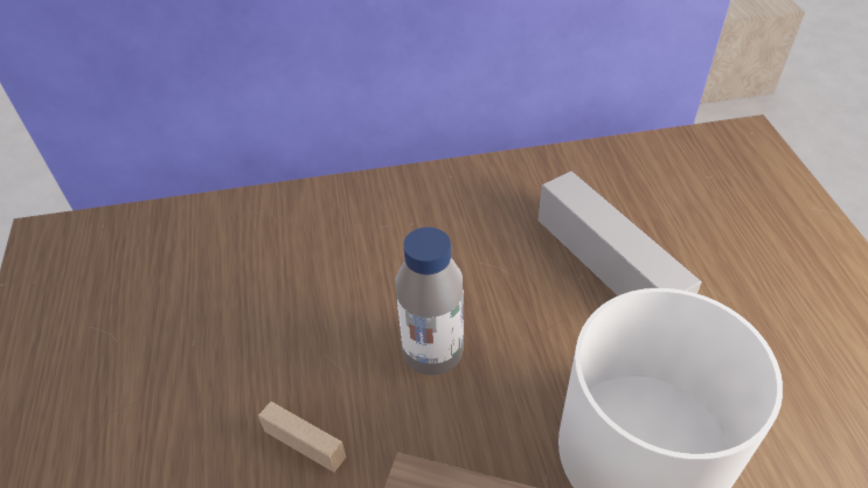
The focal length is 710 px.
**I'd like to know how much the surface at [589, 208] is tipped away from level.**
0 degrees

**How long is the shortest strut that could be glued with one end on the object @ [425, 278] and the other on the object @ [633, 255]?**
12.9 cm

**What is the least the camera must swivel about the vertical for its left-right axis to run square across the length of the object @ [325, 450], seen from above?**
56 degrees

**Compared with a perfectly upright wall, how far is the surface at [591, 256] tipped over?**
0 degrees

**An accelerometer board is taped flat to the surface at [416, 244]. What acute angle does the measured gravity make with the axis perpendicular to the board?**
0 degrees

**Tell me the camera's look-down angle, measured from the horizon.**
46 degrees

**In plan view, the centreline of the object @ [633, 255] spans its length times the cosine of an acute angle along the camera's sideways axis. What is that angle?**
58 degrees

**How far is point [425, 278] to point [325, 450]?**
12.8 cm

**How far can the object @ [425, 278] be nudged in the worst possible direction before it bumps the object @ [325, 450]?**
8.2 cm

